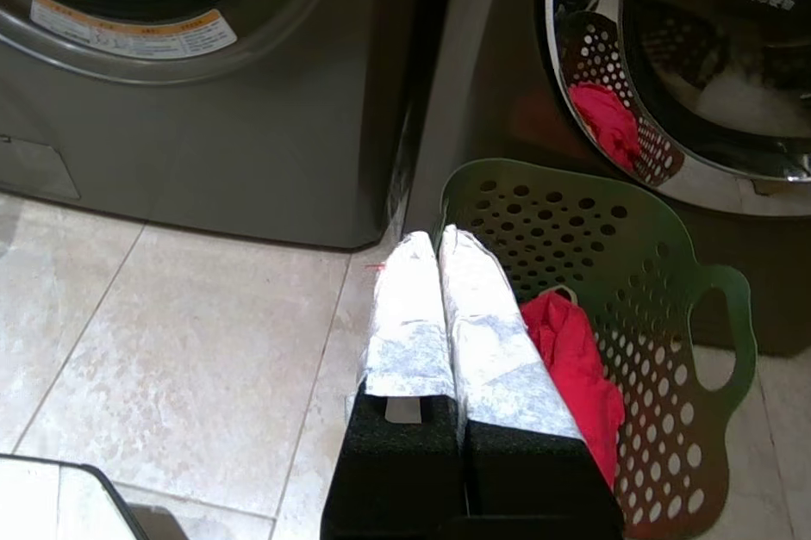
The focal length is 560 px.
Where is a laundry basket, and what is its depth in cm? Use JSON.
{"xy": [582, 232], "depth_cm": 68.3}
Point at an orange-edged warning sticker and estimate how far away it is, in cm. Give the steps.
Pixel: (152, 41)
Endpoints: (32, 21), (236, 39)
Size in the image = sqrt((236 - 32)^2 + (39 - 21)^2) = 205 px
Physical size ≈ 24.3 cm
Distance from the camera = focal length * physical size / size in the image = 560 * 24.3 / 205 = 66.4 cm
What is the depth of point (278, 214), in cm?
83.1
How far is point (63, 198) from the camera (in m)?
0.864
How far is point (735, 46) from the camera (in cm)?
49.9
